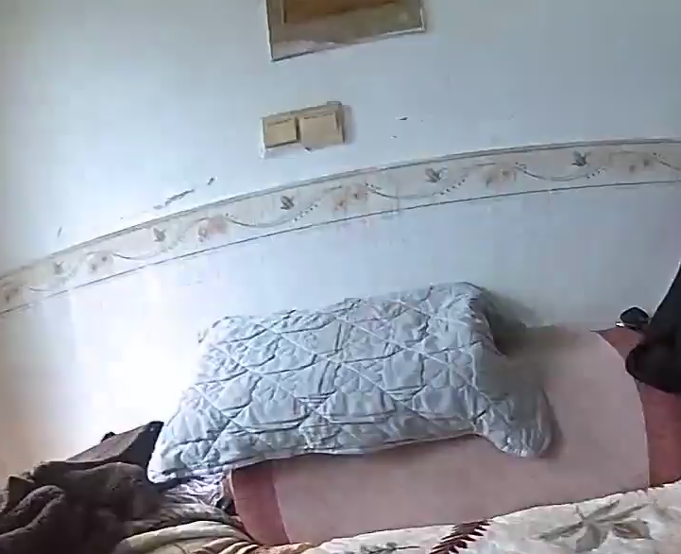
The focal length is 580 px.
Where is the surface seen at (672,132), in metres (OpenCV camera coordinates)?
(0.669, -0.338, 1.055)

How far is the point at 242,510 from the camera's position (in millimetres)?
939

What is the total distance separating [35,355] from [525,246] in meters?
1.178

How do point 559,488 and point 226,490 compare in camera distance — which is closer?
point 559,488

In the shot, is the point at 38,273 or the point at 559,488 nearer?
the point at 559,488

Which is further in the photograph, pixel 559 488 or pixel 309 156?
pixel 309 156

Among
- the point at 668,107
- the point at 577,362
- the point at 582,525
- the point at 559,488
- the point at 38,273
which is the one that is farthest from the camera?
the point at 38,273

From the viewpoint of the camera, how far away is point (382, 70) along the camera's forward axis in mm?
1145

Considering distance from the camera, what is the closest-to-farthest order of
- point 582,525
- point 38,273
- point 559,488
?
point 582,525
point 559,488
point 38,273

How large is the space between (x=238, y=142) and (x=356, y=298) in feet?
1.371

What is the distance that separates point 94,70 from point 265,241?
2.044 ft

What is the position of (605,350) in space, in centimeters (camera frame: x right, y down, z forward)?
(47.4, 12.1, 95.8)

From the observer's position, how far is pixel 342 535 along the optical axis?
34.31 inches

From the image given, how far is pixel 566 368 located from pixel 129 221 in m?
0.961

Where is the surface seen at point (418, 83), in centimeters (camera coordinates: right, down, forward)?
(14.2, -39.8, 113.5)

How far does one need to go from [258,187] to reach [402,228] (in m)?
0.311

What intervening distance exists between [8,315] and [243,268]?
0.668 metres

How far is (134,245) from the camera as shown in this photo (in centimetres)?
125.0

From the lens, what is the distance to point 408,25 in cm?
113.0

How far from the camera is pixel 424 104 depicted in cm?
113.5

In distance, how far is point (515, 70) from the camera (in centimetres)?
110.3

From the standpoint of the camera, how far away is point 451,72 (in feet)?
3.683

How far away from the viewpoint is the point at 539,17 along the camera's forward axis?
1.087 metres
